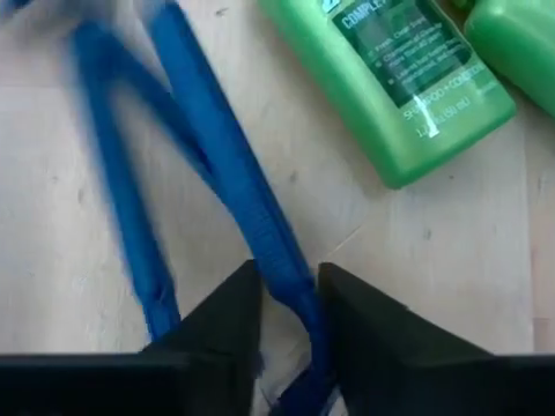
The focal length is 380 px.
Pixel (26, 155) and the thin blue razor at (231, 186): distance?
7.0cm.

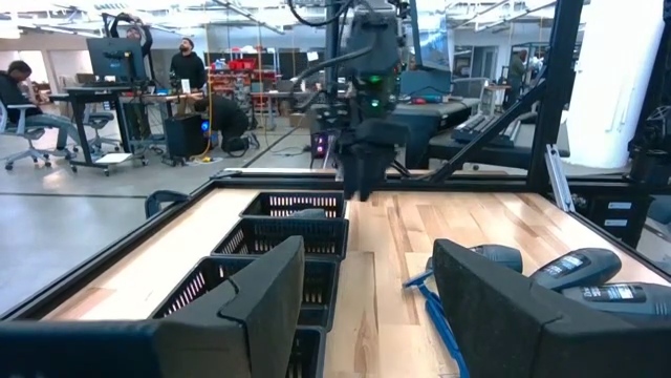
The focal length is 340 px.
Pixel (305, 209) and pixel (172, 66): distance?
395.5cm.

